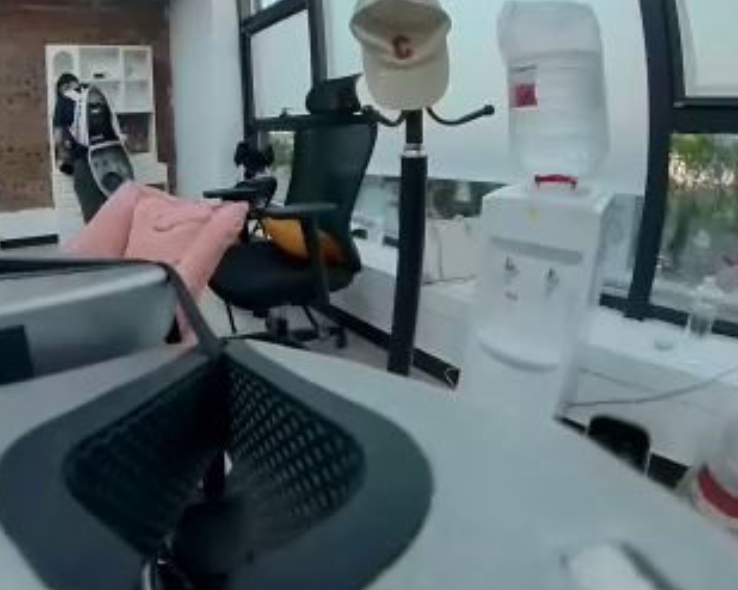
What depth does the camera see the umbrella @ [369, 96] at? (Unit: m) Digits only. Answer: umbrella not found
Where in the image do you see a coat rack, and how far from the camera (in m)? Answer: [407, 256], 0.70 meters
